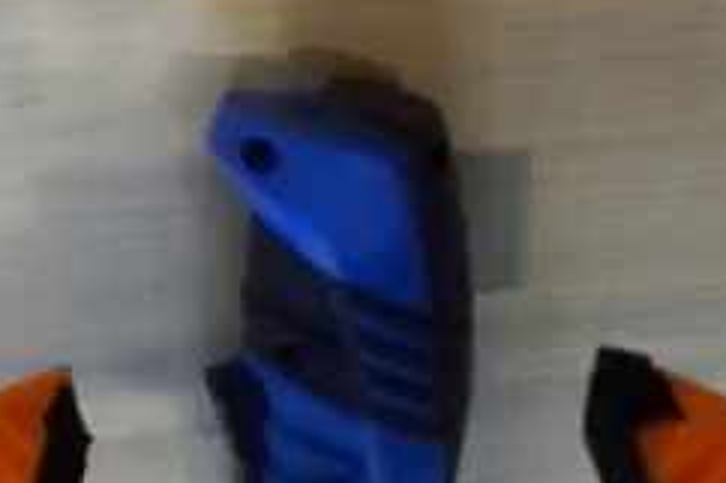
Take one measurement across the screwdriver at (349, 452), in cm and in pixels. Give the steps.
Real size ≈ 4.8 cm
Edge pixels: (231, 451), (459, 454)
Size in pixels = √((459 - 231)² + (454 - 451)²) = 228 px
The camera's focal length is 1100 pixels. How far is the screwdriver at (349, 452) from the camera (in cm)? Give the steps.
Distance = focal length · real size / size in pixels = 1100 · 4.8 / 228 = 23.2 cm
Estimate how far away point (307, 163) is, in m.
0.200
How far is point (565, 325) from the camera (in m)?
0.259
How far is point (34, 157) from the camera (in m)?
0.225
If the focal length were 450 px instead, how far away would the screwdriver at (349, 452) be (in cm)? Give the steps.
Distance = focal length · real size / size in pixels = 450 · 4.8 / 228 = 9.5 cm
